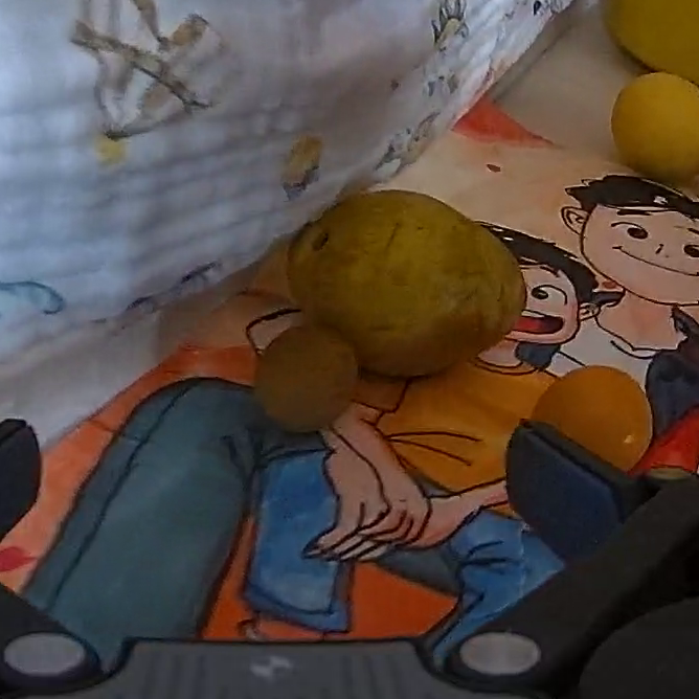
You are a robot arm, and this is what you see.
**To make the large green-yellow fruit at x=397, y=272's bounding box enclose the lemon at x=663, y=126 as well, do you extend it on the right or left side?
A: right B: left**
A

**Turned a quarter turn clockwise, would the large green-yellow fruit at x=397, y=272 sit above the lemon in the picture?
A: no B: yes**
B

